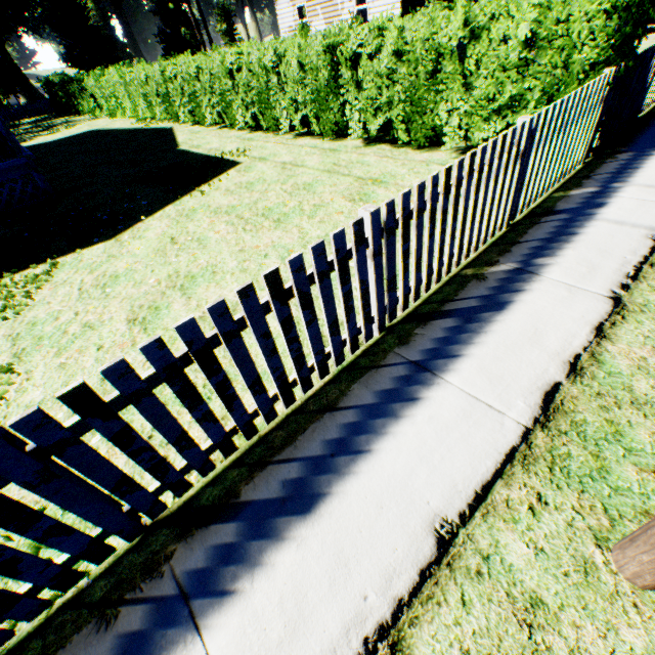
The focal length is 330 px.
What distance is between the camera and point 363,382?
2.78 metres

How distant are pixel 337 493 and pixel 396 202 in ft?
15.7

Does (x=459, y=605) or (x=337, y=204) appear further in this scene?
(x=337, y=204)

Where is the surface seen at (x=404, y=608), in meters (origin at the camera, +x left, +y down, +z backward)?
(-0.40, 1.45, -1.69)

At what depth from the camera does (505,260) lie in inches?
146

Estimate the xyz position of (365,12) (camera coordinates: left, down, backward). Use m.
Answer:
(-3.04, -24.94, -25.95)

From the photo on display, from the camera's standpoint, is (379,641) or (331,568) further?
(331,568)

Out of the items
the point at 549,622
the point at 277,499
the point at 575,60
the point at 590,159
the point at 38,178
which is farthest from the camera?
the point at 38,178

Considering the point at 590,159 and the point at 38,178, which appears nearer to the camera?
the point at 590,159

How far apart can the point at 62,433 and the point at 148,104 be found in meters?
20.7

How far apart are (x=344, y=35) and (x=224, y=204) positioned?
16.3 feet

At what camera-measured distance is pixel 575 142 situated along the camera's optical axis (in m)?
4.72

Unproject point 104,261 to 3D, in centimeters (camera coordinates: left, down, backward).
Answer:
(380, -113, -559)

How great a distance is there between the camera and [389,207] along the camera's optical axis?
252 cm

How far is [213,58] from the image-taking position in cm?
1073

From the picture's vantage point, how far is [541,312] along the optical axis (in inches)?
120

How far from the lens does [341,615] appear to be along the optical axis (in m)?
1.71

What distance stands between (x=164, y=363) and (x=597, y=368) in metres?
3.06

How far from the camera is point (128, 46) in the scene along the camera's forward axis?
79625 millimetres

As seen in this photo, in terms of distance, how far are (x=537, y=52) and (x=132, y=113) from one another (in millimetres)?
21113

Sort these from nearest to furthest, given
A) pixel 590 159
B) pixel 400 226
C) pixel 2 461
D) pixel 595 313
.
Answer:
1. pixel 2 461
2. pixel 400 226
3. pixel 595 313
4. pixel 590 159

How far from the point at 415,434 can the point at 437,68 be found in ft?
22.7

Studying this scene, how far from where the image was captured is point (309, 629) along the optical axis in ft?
5.53
